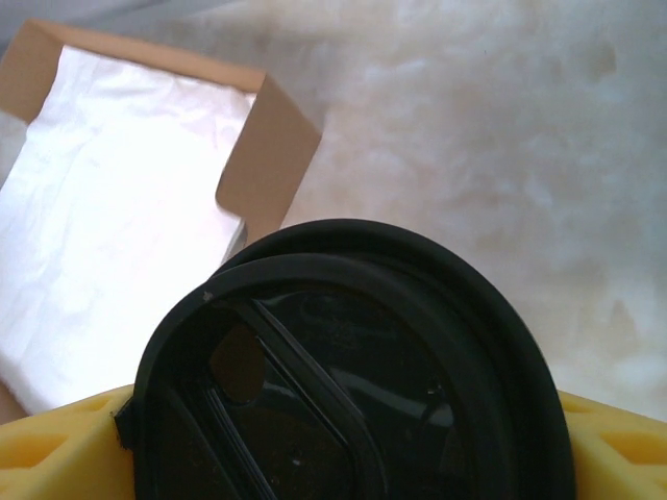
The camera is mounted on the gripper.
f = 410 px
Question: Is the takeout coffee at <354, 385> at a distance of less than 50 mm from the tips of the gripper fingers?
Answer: yes

